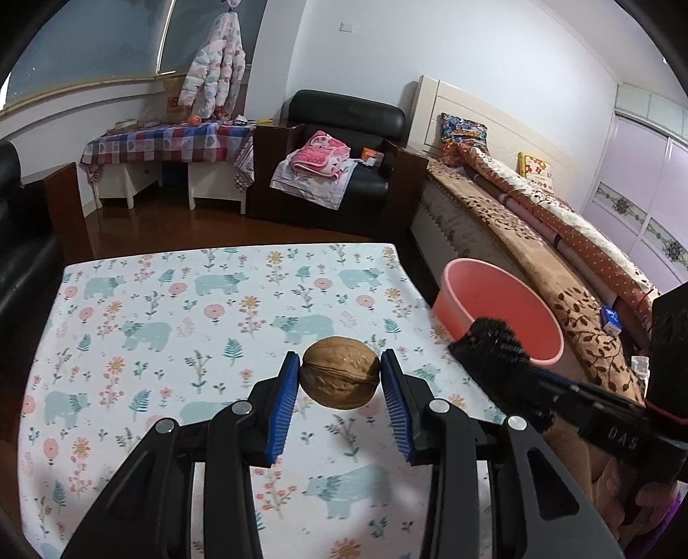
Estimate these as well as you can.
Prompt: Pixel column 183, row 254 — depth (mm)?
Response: approx. 302 mm

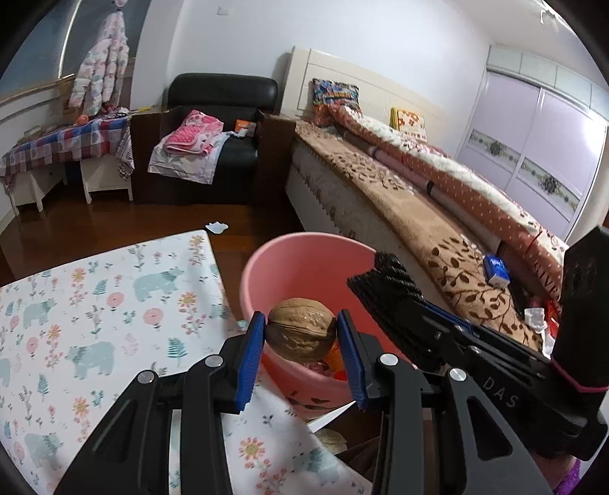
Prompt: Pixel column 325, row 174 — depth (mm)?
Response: approx. 892 mm

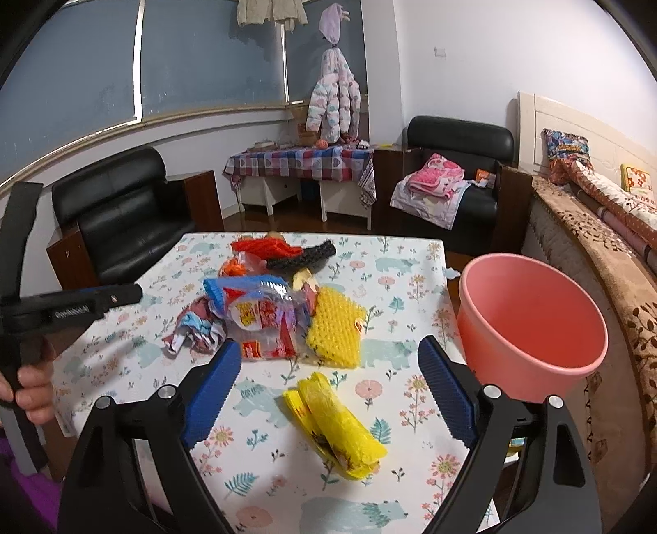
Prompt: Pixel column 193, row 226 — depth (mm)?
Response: approx. 1075 mm

